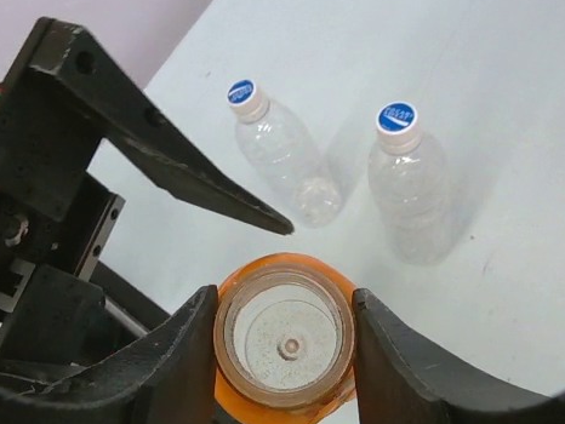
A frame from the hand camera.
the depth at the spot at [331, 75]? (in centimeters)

Approximately 66.1 centimeters.

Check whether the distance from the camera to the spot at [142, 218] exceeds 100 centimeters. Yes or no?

No.

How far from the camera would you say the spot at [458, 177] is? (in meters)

Approximately 0.524 meters.

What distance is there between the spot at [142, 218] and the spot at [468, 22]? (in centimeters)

Approximately 50.5 centimeters.

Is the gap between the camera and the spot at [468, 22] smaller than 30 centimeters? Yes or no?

No.

